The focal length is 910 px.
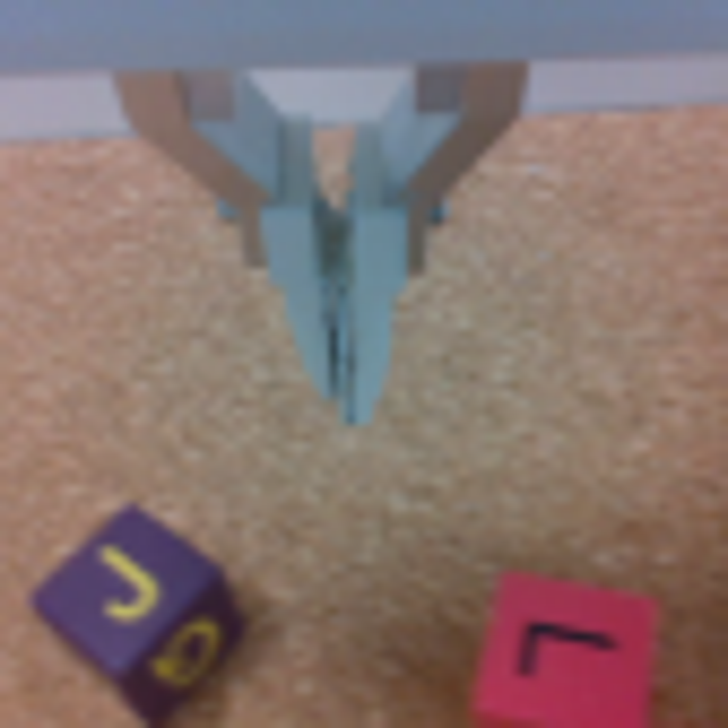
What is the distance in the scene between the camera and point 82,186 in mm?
391

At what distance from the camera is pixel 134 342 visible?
0.33 metres

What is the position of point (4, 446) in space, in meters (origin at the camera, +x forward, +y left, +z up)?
(0.303, 0.122, -0.027)

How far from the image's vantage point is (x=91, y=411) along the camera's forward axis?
30.9 centimetres

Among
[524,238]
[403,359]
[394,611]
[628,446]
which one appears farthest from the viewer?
[524,238]

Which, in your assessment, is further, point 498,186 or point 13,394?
point 498,186

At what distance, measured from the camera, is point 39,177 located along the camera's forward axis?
399 millimetres

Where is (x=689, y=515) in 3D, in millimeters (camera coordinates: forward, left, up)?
(258, -89, -42)

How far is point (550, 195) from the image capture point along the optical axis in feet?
1.16

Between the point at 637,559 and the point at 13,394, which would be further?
the point at 13,394

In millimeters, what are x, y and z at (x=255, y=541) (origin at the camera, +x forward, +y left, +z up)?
(270, 35, -52)

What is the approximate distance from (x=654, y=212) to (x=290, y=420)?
6.15 inches

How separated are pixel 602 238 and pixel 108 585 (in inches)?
8.28

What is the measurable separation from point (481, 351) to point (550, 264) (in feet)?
0.15

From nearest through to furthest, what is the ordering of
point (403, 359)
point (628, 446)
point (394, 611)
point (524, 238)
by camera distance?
point (394, 611), point (628, 446), point (403, 359), point (524, 238)

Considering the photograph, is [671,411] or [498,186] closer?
[671,411]

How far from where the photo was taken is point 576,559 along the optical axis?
0.832 feet

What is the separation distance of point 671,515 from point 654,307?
81 mm

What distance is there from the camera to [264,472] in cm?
28.5

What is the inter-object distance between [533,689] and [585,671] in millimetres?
12

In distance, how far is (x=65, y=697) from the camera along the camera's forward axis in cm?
24.6

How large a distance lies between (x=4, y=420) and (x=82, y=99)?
159mm

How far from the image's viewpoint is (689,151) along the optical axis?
35.8 centimetres
